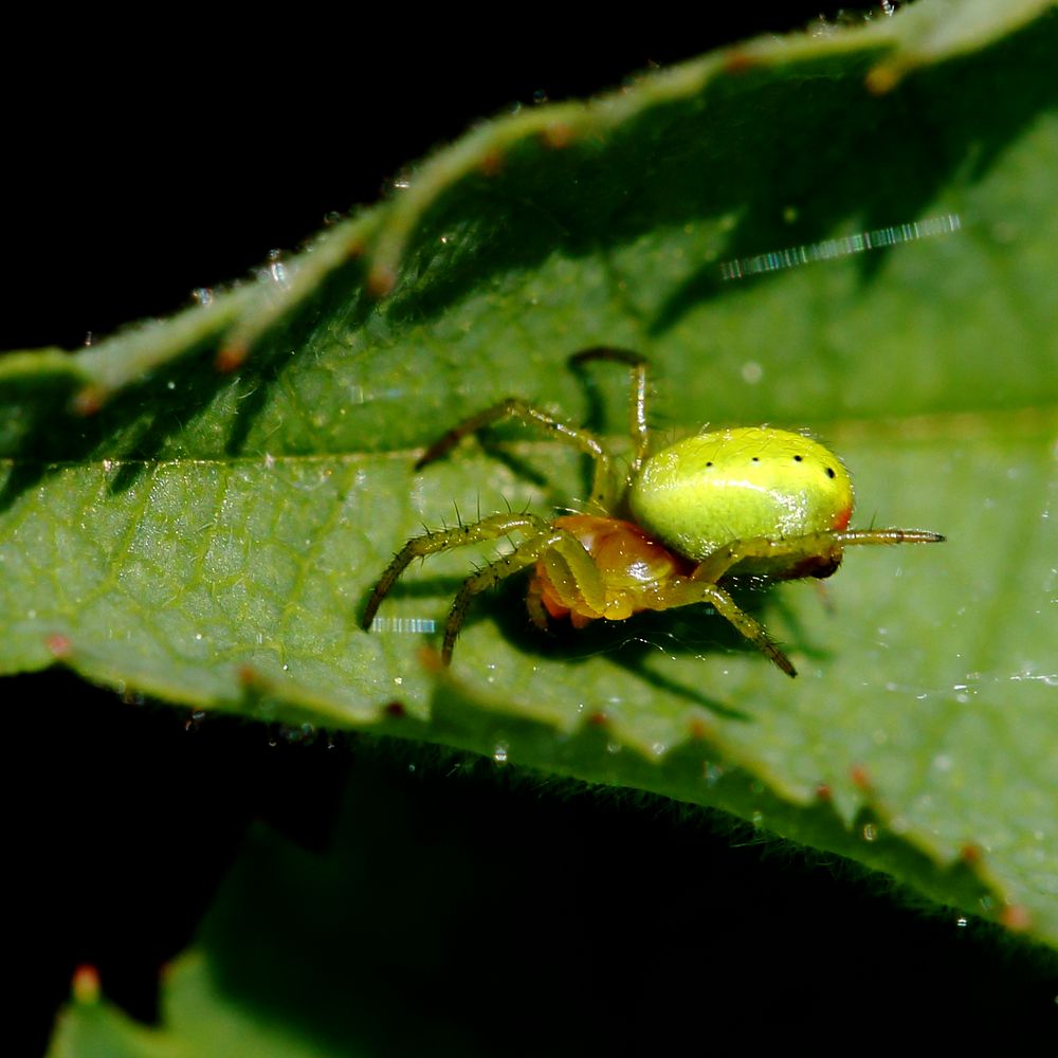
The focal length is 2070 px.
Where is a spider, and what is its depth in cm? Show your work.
Location: (659, 522)
Edges: (393, 560), (938, 534)
Apparent size = sqrt((938 - 393)^2 + (560 - 534)^2) = 546 px
Actual size: about 1.1 cm
Distance from the camera = focal length * actual size / apparent size = 2070 * 1.1 / 546 = 4.2 cm
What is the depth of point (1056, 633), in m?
0.040
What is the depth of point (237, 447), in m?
0.037
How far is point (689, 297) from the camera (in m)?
0.040
